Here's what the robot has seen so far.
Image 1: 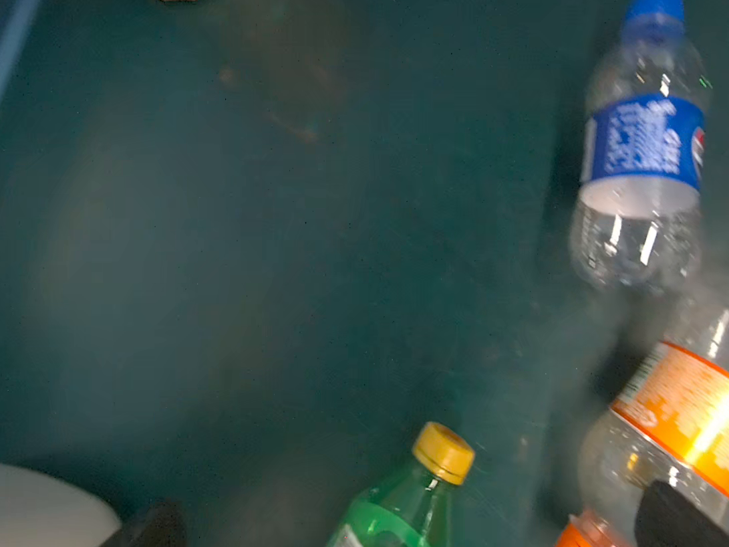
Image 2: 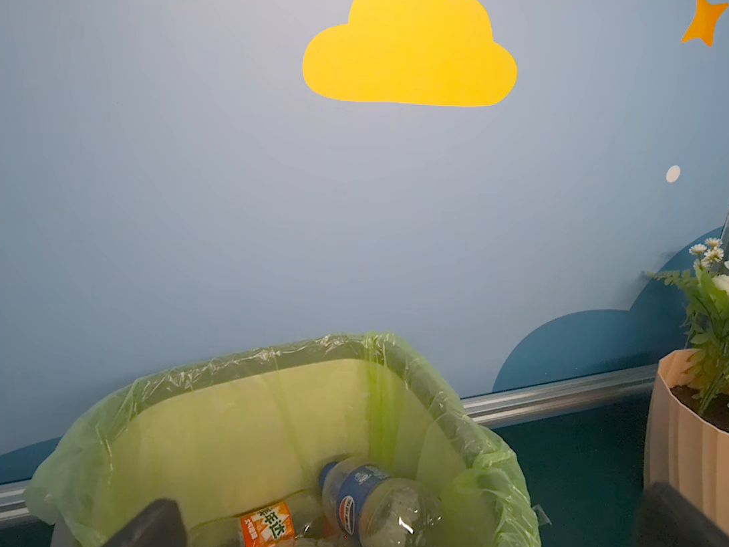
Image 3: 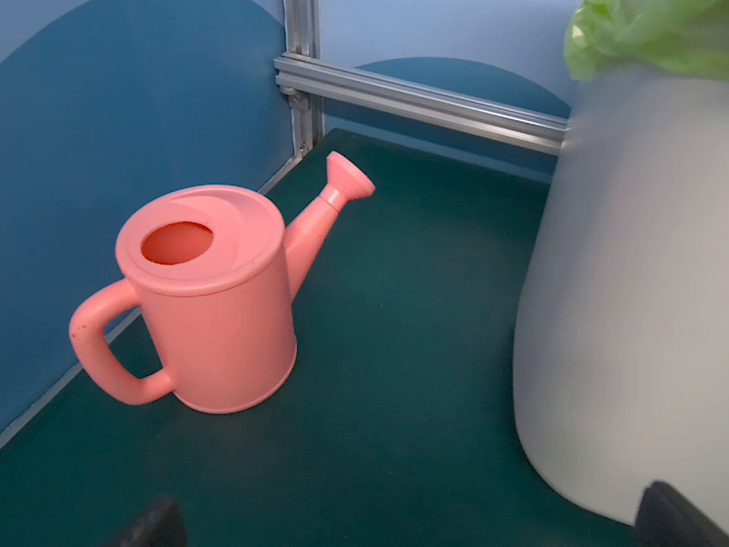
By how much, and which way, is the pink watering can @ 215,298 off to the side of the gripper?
Around 10.0 cm to the left.

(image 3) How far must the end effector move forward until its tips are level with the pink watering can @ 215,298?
Approximately 15.2 cm.

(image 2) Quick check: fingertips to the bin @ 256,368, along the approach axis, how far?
24.2 cm ahead.

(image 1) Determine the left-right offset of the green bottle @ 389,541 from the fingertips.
0.4 cm to the left, approximately.

